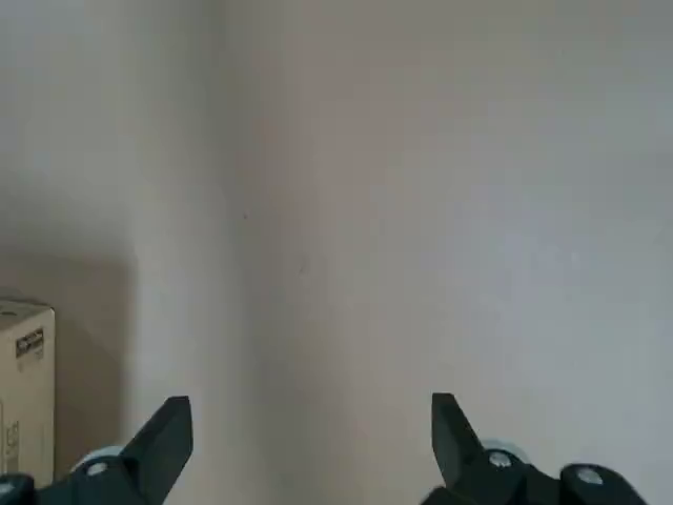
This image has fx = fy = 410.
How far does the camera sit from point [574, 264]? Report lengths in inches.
21.5
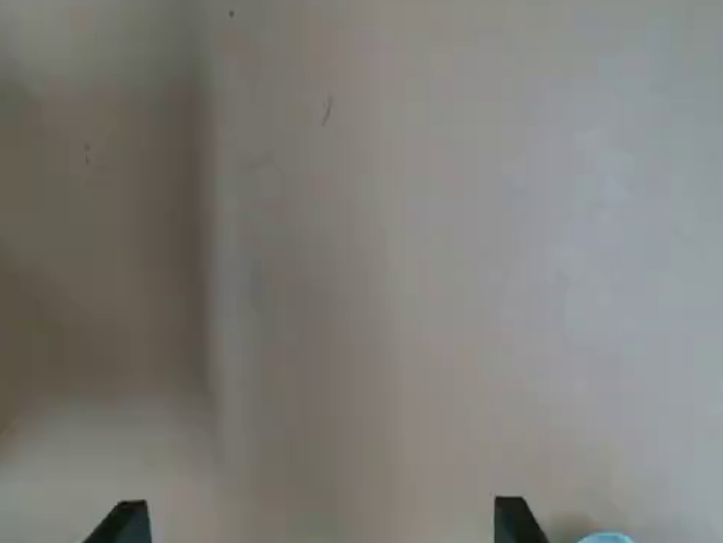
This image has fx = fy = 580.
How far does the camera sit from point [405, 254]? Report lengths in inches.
20.1
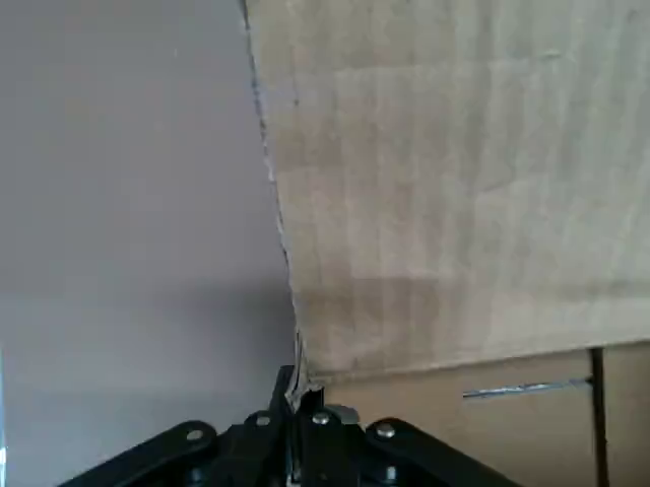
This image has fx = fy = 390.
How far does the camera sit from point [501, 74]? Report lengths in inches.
5.3
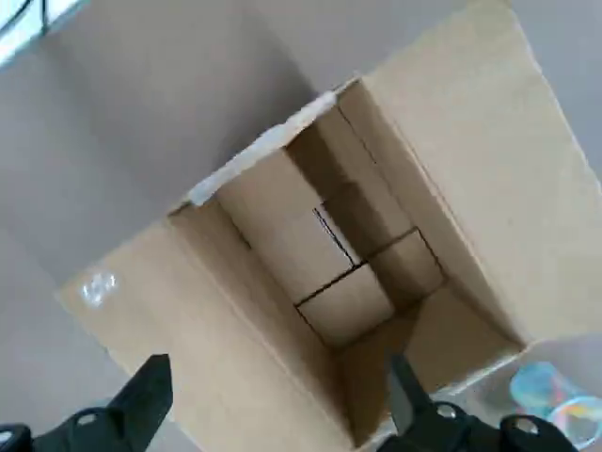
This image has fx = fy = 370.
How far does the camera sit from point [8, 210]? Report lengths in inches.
21.0
